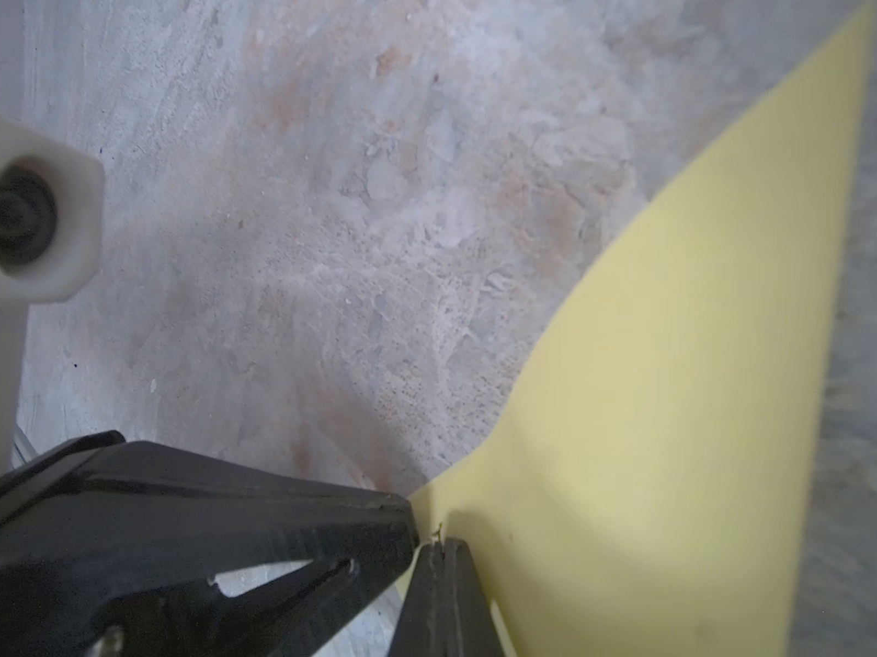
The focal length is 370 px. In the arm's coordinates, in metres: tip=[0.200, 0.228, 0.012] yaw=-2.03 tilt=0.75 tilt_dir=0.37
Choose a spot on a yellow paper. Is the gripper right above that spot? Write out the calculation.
Yellow paper: at (624, 505)
Spot straight below the gripper: (453, 550)
Offset right in the picture ≈ 0.041 m
Offset up in the picture ≈ 0.020 m
Picture right, in the arm's axes = (cos(yaw), sin(yaw)) = (cos(-2.03), sin(-2.03)) = (-0.443, -0.896)
Picture up, in the arm's axes = (-sin(yaw), cos(yaw)) = (0.896, -0.443)
Move = offset right × picture right + offset up × picture up = 0.041 × (-0.443, -0.896) + 0.020 × (0.896, -0.443) = (0.000, -0.046) m
Target = tip + move = (0.200, 0.228) + (0.000, -0.046) = (0.200, 0.182) m
Distance to move = √(0.000² + (-0.046)²) = 0.046 m
Lined up (within 0.02 m)? 0.046 ≥ 0.02, so no
